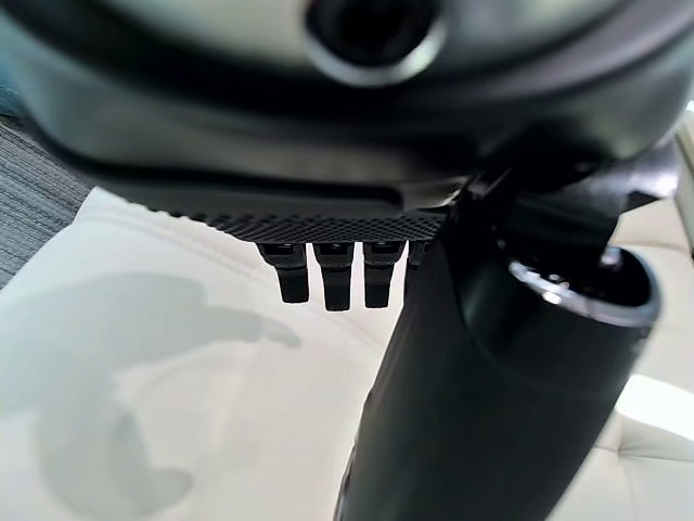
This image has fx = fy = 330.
Of the spot at pixel x=148, y=473 and the spot at pixel x=416, y=252, the one farther from the camera is the spot at pixel x=148, y=473.
In the real scene, the spot at pixel x=141, y=271 and the spot at pixel x=148, y=473 are separated by one hundred twelve millimetres, point to point.
The actual distance between the spot at pixel x=544, y=334 and the spot at pixel x=148, y=167 is close to eighty millimetres.
Measured from the camera, the spot at pixel x=141, y=271 is two hundred two millimetres away.
The spot at pixel x=148, y=167 appears at a camera distance of sixty millimetres.
The spot at pixel x=123, y=226 appears at a camera distance of two hundred seventeen millimetres.
